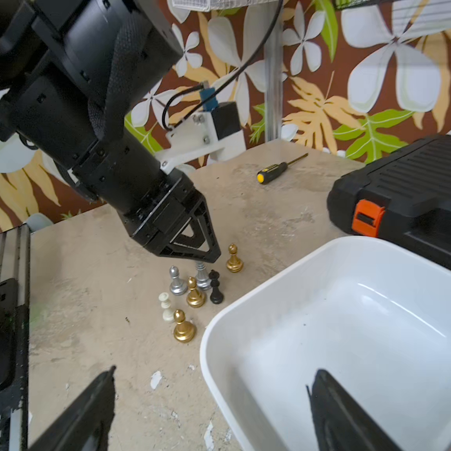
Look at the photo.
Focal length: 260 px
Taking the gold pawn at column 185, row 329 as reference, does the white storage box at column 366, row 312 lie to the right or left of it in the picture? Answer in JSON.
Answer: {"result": "right"}
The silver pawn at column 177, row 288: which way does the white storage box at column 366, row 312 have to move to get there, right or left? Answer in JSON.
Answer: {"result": "left"}
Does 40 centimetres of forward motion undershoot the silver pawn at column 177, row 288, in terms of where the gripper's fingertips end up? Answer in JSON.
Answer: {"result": false}
